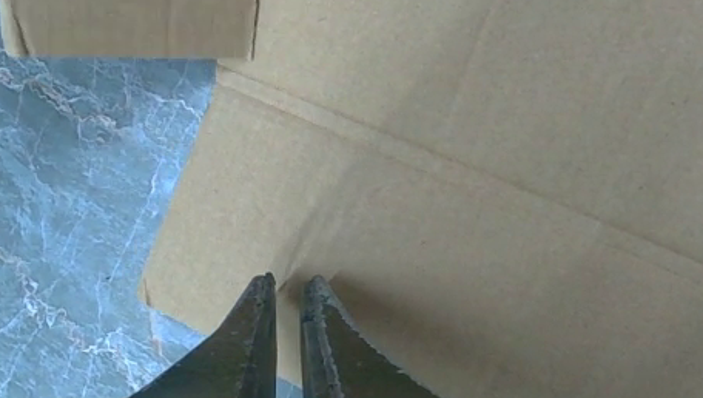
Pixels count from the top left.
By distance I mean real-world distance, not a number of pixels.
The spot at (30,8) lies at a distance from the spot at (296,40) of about 5.7 cm.
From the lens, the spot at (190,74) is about 16.3 cm away.
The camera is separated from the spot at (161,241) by 16.5 cm.
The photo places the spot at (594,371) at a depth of 14.1 cm.
